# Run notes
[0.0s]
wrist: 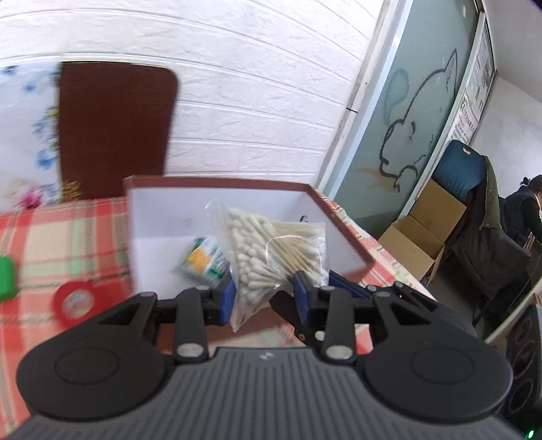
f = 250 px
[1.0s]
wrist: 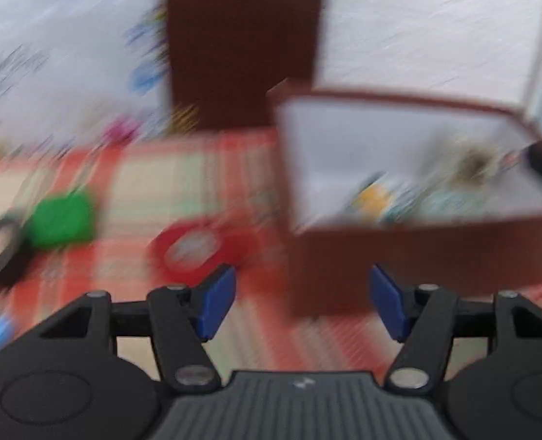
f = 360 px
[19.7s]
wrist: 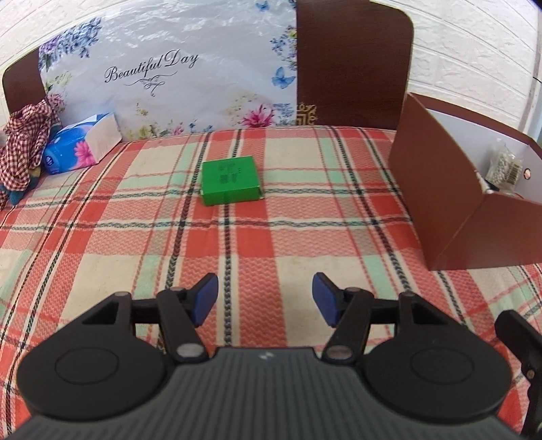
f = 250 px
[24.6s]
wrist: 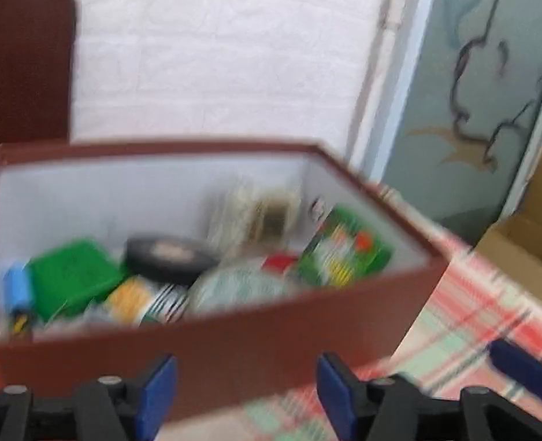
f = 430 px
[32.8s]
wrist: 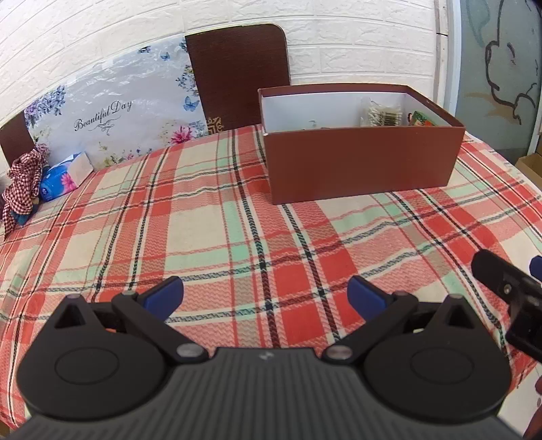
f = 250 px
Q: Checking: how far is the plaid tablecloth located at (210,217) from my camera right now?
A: 329 mm.
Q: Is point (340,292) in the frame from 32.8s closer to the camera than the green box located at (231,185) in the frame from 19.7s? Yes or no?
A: Yes.
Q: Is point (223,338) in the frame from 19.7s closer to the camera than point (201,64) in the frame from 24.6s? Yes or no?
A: Yes.
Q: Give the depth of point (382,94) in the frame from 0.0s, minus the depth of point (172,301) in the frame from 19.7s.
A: 575 mm.
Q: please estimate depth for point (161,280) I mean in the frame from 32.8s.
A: 256 mm.
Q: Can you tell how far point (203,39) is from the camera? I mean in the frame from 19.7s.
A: 303 mm.
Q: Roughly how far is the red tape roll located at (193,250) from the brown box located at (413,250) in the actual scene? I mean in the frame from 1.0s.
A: 169 mm.
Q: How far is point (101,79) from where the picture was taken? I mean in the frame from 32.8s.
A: 413 mm.
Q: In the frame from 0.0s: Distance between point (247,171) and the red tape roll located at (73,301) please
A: 468 mm.
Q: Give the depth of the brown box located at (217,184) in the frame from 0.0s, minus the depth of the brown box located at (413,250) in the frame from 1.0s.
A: 133 mm.
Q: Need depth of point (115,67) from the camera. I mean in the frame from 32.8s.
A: 408 mm.
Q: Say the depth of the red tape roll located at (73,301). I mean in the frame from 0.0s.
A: 211 mm.
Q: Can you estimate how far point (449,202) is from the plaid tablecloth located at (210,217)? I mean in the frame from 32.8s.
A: 336 mm.
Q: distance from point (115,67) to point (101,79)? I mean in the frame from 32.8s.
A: 43 mm.
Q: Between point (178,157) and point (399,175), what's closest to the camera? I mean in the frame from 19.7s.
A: Point (399,175).
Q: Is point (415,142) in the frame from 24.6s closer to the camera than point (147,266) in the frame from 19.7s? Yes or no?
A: No.
